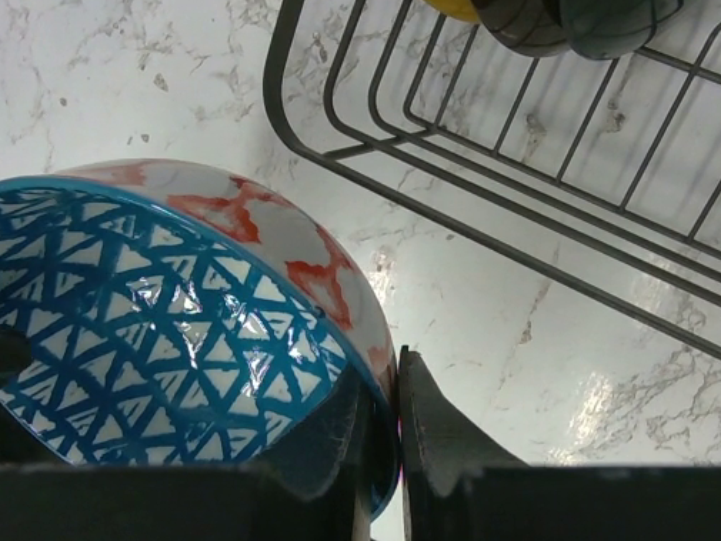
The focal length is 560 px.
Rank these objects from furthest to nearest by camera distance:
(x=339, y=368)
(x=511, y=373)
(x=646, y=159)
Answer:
(x=511, y=373)
(x=646, y=159)
(x=339, y=368)

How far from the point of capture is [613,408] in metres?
0.269

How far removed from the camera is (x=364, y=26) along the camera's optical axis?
28.2 cm

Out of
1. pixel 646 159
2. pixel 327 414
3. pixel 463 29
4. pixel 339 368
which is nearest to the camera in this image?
pixel 327 414

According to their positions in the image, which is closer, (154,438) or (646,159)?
(154,438)

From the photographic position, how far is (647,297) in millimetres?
255

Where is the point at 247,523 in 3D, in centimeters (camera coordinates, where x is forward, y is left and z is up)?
(3.3, 0.7, -1.5)

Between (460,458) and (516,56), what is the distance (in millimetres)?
228

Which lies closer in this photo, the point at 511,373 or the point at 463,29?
the point at 463,29

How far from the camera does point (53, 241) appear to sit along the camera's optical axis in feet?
0.491

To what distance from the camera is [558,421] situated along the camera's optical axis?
0.280m

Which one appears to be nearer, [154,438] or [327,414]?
[327,414]

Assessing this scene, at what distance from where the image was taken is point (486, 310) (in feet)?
0.933

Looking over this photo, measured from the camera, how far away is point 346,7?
283 millimetres

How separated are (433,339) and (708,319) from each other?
133 mm

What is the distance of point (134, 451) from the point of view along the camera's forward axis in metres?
0.176

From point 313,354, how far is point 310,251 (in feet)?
0.200

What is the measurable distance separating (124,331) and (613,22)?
18.1 cm

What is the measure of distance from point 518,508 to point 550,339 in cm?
25.9

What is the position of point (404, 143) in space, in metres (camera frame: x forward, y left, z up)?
(0.285, -0.023, 0.065)

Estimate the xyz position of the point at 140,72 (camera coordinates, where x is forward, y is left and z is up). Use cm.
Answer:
(33.4, 12.7, 11.5)

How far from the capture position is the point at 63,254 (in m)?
0.155

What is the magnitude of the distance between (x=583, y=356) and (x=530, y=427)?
0.048m
